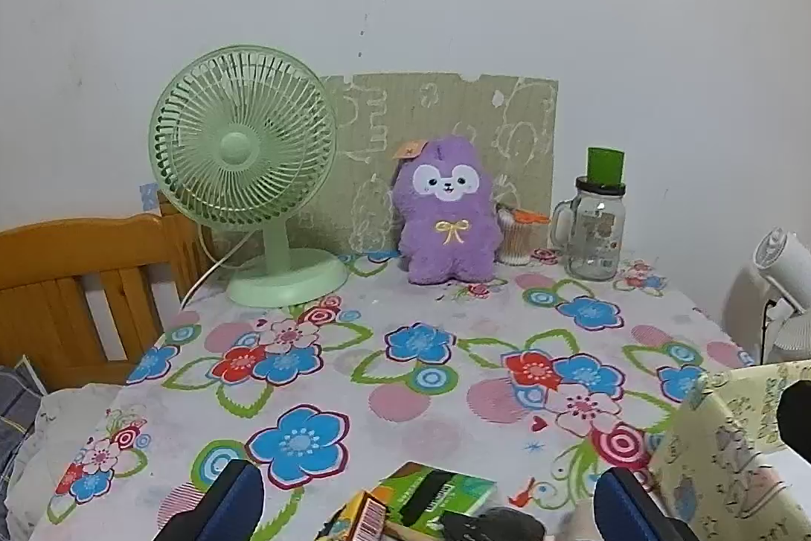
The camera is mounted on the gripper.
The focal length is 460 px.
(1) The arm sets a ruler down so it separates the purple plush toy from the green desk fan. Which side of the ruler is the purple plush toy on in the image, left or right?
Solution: right
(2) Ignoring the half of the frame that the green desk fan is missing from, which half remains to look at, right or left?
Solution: left
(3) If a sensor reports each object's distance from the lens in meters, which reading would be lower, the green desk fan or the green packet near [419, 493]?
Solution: the green packet
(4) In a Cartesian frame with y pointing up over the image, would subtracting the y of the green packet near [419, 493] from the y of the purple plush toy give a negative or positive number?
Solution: positive
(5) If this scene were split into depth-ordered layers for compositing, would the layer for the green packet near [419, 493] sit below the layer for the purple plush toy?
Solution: no
